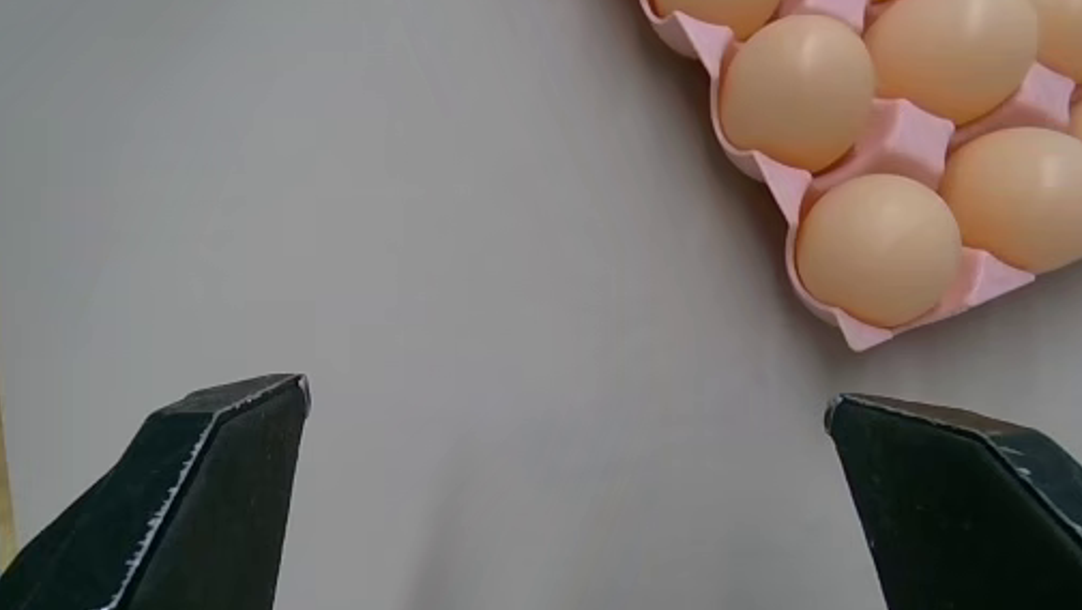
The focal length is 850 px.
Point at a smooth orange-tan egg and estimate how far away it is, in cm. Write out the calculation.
Location: (1029, 192)
Edge pixels: (998, 259), (1055, 134)
Span in pixels = √((1055 − 998)² + (259 − 134)²) = 137 px
Actual span ≈ 3.6 cm
Depth = focal length × actual span ÷ span in pixels = 850 × 3.6 ÷ 137 = 22.3 cm
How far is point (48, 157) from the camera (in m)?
0.232
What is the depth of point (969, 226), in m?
0.219
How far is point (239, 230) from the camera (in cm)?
23.1
